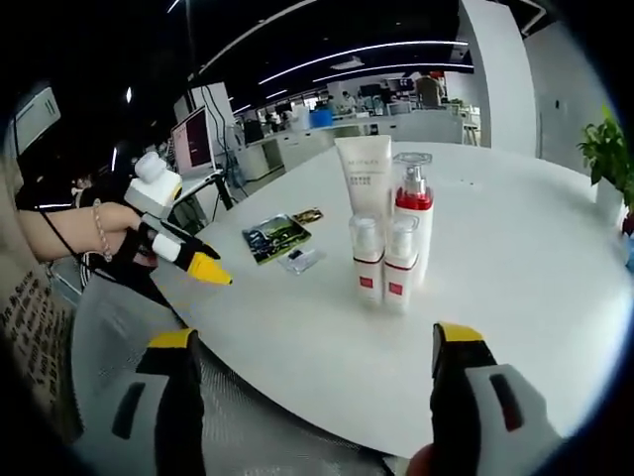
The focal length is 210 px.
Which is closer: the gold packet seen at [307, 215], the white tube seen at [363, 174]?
white tube
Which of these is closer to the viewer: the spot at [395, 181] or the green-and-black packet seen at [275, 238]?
spot at [395, 181]
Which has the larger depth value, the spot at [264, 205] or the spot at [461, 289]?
spot at [264, 205]
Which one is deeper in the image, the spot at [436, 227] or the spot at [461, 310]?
spot at [436, 227]
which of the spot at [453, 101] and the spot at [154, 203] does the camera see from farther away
spot at [453, 101]
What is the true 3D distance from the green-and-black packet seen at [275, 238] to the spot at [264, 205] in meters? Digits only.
0.212
